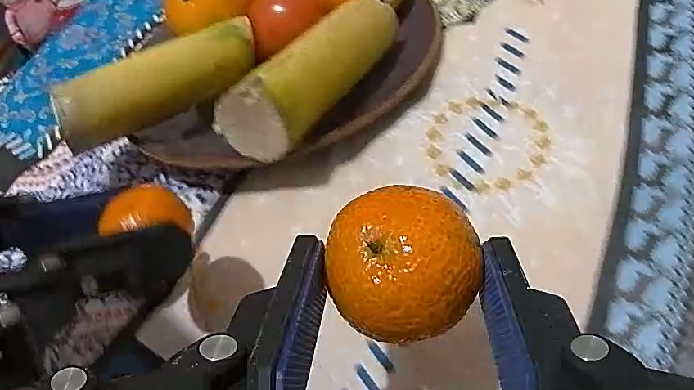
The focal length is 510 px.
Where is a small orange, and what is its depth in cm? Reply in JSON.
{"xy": [401, 247], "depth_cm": 10.3}
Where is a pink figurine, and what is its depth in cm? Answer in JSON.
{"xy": [33, 15], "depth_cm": 83.3}
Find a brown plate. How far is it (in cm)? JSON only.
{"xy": [182, 140], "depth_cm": 24.5}
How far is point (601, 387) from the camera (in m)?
0.07
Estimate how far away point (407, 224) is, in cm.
10.6
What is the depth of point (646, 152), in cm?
18.5
